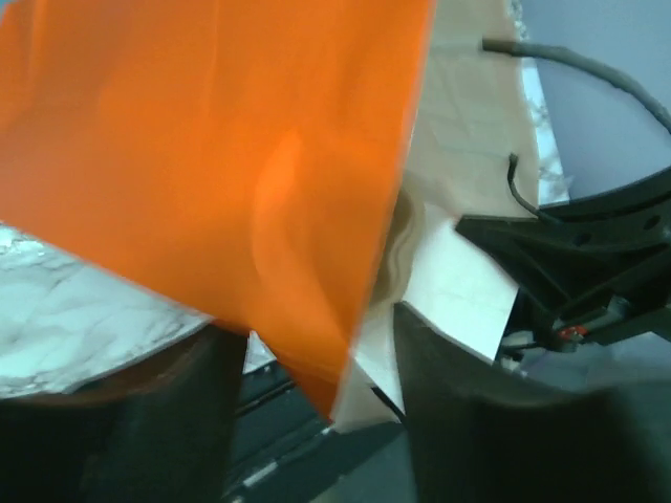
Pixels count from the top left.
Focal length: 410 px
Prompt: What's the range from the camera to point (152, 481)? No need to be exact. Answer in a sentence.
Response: The distance from the camera to point (152, 481) is 0.07 m.

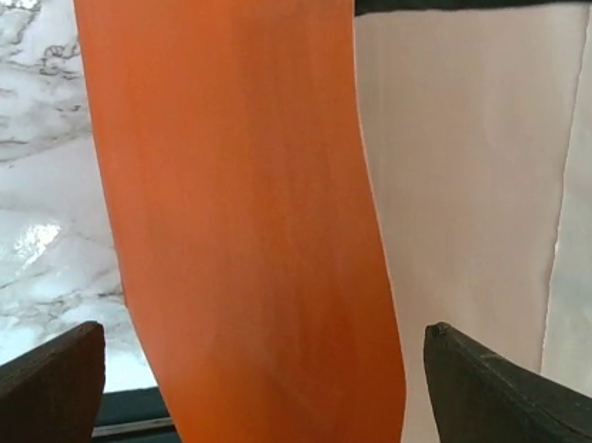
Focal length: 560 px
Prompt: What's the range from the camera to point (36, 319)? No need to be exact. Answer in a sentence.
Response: The distance from the camera to point (36, 319) is 0.32 m.

